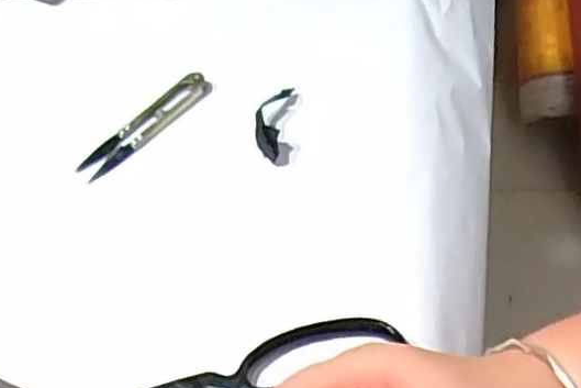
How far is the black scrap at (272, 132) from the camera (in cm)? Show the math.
Opposite edges: (291, 87), (272, 163)
Actual span ≈ 5.0 cm
Apparent span = √((291 − 272)² + (163 − 87)²) = 78 px
Focal length ≈ 770 px
Depth = focal length × actual span / apparent span = 770 × 5.0 / 78 = 49.4 cm
